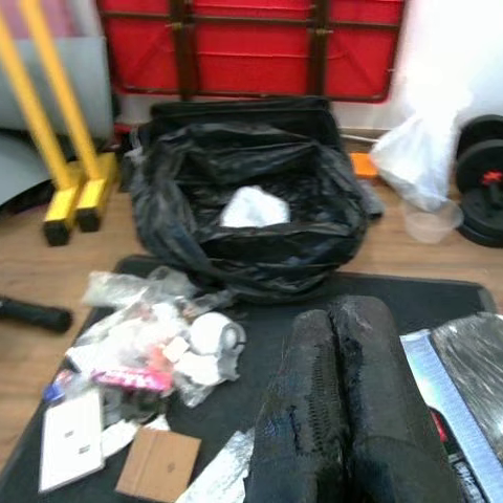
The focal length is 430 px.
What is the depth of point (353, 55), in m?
1.222
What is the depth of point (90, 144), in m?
1.147
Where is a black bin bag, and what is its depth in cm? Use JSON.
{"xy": [193, 172], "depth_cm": 99.7}
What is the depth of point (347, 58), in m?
1.228
